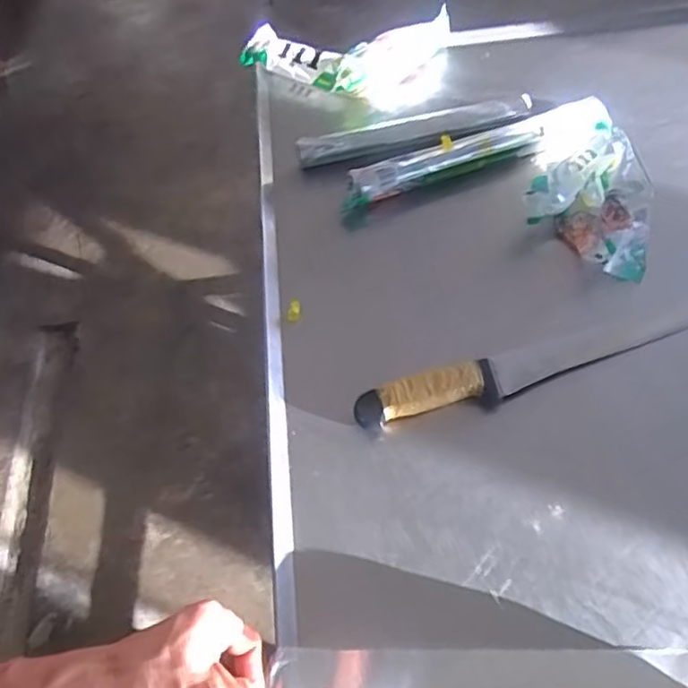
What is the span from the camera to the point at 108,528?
4.420 feet

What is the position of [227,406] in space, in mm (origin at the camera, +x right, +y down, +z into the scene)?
(-270, 144, 1451)

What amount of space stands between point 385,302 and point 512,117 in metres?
0.28

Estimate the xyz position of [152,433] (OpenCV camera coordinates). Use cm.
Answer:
(-44.6, 20.8, 146.3)

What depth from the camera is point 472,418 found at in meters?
0.61

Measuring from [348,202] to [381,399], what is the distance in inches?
10.96

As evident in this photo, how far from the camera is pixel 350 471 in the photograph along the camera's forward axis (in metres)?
0.58

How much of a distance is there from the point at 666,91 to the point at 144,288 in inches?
50.45

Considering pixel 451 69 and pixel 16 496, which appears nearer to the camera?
pixel 451 69

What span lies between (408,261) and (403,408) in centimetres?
25.7

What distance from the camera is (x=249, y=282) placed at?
65.41 inches

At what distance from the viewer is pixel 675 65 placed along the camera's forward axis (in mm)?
873

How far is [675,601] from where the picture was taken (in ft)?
1.66

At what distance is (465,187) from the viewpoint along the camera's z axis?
791mm

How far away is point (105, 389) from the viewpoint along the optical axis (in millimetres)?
1556

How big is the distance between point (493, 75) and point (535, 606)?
690mm

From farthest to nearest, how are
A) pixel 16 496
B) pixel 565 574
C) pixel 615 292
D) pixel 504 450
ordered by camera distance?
pixel 16 496
pixel 615 292
pixel 504 450
pixel 565 574

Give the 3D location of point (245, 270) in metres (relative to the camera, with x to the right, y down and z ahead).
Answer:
(-0.262, -0.195, 1.676)

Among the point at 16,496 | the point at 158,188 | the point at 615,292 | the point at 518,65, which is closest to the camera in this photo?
the point at 615,292

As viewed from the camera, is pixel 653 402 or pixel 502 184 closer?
pixel 653 402

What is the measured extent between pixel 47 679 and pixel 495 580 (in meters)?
0.34

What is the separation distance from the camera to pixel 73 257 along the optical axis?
172.3 cm

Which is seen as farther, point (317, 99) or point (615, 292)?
point (317, 99)
